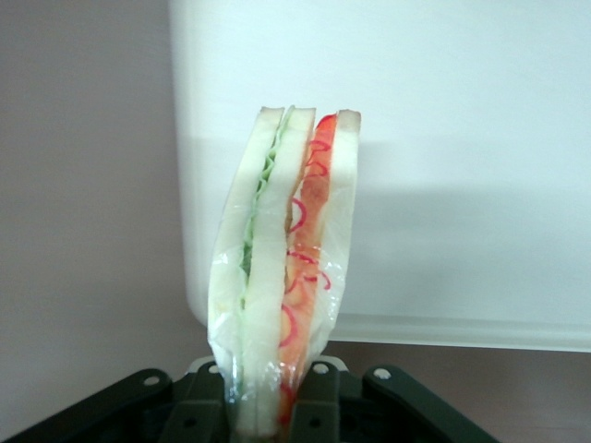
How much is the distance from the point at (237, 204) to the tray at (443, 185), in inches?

roughly 7.0in

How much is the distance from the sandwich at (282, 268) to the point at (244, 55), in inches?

roughly 7.0in

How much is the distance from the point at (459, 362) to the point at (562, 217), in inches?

roughly 5.4in

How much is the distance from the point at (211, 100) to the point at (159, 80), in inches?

roughly 1.5in

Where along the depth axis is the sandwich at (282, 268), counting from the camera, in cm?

11.0cm, roughly.

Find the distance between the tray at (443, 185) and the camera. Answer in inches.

That's 9.9in.

